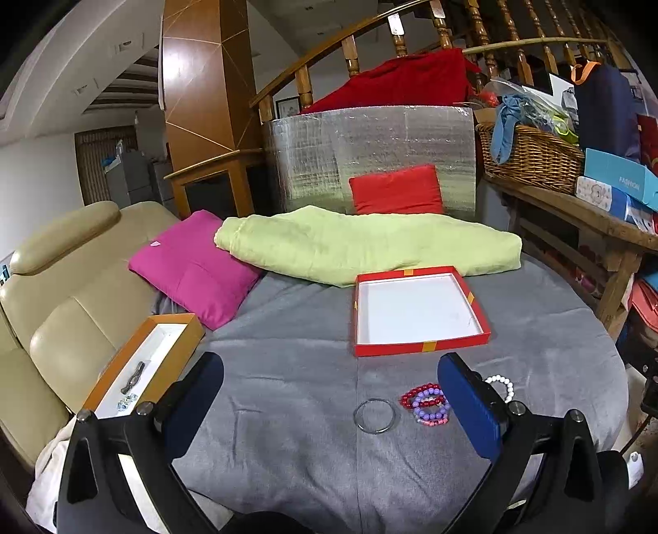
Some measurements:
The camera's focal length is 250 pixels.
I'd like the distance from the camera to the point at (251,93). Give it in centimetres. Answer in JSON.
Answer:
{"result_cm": 103}
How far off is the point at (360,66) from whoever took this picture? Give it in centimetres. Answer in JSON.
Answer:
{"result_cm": 99}
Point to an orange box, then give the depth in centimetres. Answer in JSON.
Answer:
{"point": [144, 362], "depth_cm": 50}
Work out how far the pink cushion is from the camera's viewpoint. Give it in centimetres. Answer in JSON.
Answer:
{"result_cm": 64}
